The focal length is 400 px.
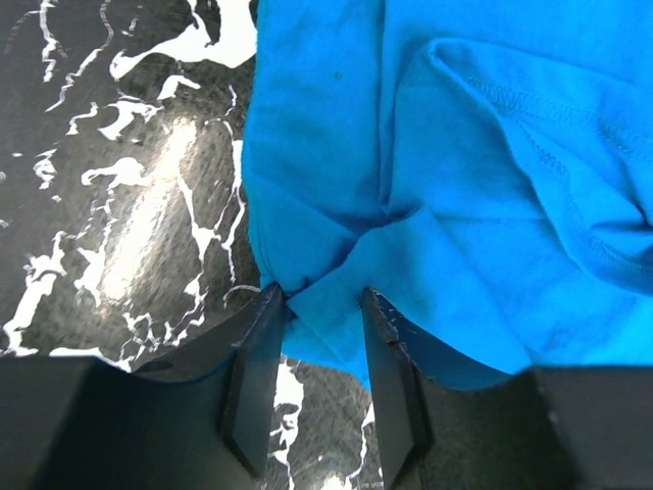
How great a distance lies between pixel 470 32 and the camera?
0.439 ft

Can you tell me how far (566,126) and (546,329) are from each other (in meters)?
0.084

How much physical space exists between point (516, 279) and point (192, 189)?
0.132 metres

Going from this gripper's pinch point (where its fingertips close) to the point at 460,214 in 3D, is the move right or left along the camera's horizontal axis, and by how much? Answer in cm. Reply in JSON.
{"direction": "right", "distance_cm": 5.1}

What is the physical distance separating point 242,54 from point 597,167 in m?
0.135

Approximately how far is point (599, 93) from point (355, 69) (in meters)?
0.088

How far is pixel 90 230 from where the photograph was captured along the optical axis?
5.56 inches

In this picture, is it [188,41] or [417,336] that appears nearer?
[417,336]

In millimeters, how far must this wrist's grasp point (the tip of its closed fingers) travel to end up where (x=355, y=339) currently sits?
22

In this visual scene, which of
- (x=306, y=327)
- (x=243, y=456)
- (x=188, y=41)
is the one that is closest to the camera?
(x=243, y=456)

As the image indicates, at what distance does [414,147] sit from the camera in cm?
13.9

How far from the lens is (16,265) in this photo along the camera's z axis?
0.141 meters

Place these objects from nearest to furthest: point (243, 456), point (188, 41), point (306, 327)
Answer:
1. point (243, 456)
2. point (188, 41)
3. point (306, 327)

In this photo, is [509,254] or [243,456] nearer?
[243,456]

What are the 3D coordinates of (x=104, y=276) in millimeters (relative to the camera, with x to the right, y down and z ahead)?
(-83, 10, 146)

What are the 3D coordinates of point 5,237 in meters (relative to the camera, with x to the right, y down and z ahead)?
(-0.113, -0.004, 0.138)

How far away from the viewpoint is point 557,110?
0.141 m

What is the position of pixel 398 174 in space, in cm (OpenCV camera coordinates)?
(2.5, -2.6, 14.1)

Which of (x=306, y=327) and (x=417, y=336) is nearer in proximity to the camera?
(x=417, y=336)

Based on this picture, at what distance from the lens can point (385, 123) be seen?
138 millimetres

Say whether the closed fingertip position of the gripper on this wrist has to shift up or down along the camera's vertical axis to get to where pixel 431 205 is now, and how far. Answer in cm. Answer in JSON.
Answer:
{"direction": "up", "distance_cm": 3.5}

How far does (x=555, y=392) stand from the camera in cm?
3.3

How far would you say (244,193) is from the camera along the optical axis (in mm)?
145

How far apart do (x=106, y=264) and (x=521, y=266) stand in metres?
0.161

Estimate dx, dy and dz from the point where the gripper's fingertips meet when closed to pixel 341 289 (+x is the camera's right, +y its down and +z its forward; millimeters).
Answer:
(7, -4, 1)

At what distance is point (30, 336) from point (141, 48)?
113mm

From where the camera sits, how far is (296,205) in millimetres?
143
